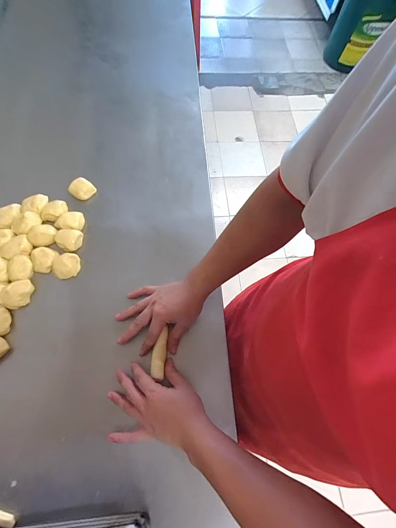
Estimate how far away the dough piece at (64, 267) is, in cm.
52.2
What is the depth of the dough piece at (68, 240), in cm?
54.5
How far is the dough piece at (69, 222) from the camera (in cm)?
56.1
